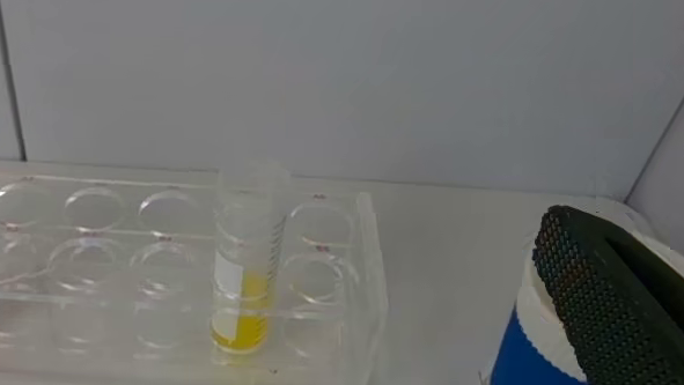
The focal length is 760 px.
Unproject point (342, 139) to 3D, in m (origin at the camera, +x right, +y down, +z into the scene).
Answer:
(-0.002, -0.033, 0.488)

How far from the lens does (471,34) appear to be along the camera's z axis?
1.472ft

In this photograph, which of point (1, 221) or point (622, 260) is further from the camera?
point (1, 221)

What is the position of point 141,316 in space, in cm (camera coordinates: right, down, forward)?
(-10.1, 6.2, 36.9)

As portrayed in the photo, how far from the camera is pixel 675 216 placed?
0.492 m

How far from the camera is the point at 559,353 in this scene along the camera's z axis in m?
0.322

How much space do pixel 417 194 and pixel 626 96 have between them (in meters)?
0.130

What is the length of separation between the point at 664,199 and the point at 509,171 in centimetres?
9.0

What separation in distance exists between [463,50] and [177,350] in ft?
0.766

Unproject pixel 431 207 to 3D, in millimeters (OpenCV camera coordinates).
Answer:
(53, 10, 495)

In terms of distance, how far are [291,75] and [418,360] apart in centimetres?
17.9

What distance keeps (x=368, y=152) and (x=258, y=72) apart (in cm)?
9.2

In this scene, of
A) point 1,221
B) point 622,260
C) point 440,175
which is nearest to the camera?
point 622,260

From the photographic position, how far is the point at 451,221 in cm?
48.8

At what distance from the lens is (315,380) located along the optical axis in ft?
1.222

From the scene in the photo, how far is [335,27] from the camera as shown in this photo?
0.436 meters

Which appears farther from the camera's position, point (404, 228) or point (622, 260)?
point (404, 228)

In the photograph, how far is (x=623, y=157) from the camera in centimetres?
51.7

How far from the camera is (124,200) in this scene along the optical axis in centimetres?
36.0

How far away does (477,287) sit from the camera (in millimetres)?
449

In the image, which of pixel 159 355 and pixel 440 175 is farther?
pixel 440 175

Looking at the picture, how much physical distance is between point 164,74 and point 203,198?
0.108m

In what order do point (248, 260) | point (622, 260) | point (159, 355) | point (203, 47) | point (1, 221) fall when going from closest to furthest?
point (622, 260) < point (248, 260) < point (1, 221) < point (159, 355) < point (203, 47)
